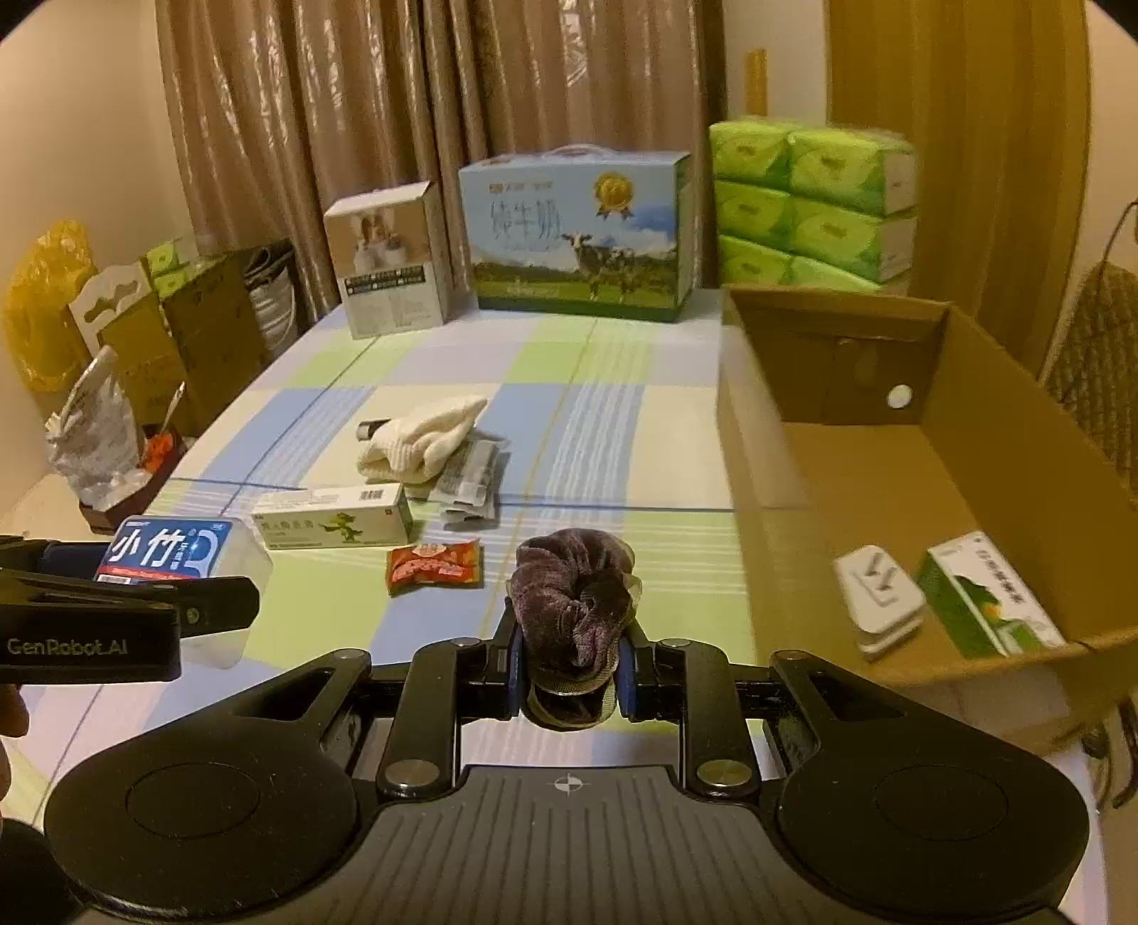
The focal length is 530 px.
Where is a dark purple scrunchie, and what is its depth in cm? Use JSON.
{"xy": [577, 591], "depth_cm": 13.2}
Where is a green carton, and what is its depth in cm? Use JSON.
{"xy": [982, 598], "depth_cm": 25.3}
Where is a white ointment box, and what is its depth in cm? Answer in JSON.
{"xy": [335, 524], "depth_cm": 37.3}
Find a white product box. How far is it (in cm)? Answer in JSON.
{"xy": [392, 260], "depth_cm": 61.1}
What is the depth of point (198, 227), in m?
1.445
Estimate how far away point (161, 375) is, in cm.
98.7
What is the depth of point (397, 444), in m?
0.398
